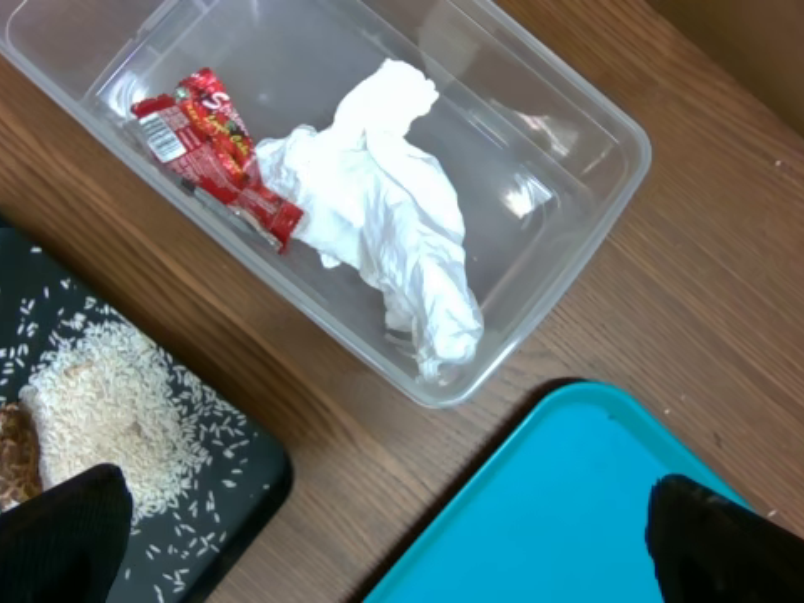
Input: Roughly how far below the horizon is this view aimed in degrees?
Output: 82°
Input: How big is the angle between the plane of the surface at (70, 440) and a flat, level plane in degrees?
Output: 0°
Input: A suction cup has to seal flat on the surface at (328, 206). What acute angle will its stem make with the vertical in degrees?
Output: 17°
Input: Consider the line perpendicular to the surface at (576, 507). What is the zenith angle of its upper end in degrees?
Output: 0°
